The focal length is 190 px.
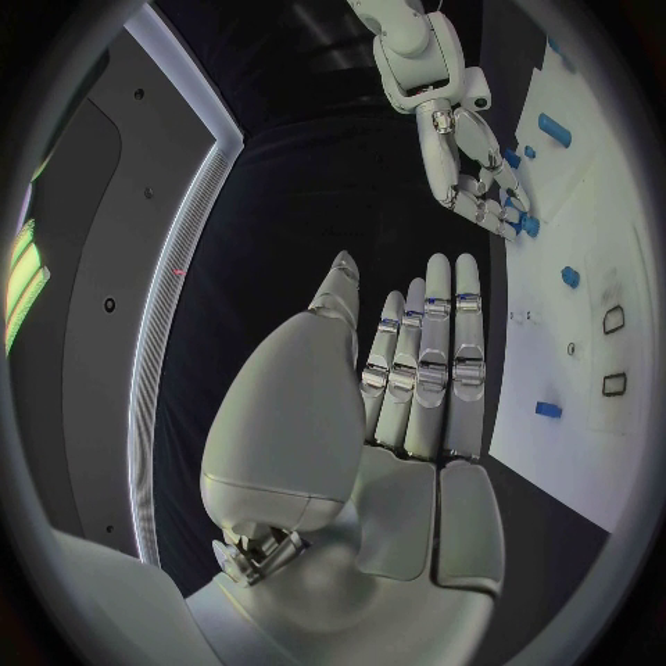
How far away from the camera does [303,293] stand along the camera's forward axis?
2.275ft

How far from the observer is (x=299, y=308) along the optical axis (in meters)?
0.69

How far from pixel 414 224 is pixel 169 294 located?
4.632ft

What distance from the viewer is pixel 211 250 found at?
3.125 ft

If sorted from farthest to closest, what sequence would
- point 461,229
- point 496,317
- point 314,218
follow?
point 314,218, point 461,229, point 496,317

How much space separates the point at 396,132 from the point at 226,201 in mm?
1100

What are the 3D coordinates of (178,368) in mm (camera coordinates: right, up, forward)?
(-921, -164, 856)

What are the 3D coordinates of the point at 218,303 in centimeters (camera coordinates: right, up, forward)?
(-59.4, 12.0, 83.3)

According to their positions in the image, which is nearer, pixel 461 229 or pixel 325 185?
pixel 461 229

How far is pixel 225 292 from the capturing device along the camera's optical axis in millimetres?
832

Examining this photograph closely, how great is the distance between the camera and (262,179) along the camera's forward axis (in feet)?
3.11

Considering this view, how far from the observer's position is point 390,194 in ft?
2.22

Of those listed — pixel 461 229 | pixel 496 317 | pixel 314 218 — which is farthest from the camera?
pixel 314 218

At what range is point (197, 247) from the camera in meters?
1.02

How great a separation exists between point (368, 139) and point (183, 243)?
1258 millimetres

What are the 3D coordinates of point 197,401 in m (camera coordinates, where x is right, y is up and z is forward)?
(-0.697, -0.275, 0.767)

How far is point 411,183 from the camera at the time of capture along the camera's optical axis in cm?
66.2

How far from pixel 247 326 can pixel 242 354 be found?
96 millimetres

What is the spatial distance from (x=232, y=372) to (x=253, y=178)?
97.8 centimetres

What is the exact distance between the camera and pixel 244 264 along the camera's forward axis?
825 millimetres

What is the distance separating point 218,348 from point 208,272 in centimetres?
40.7

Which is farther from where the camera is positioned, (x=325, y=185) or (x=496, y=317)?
(x=325, y=185)
